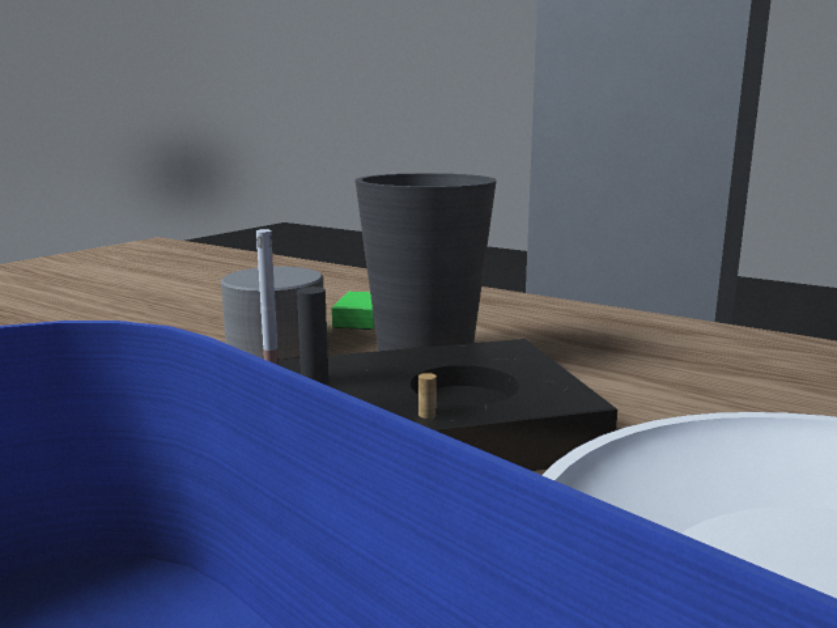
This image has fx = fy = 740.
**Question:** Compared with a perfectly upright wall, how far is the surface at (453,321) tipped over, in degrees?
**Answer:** 7 degrees

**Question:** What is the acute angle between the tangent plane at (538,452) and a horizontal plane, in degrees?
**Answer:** 90 degrees

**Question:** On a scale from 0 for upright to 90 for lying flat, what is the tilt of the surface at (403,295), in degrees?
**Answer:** 6 degrees

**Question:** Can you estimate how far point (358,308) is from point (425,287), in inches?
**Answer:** 4 in

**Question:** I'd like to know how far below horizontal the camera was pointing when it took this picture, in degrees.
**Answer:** 16 degrees

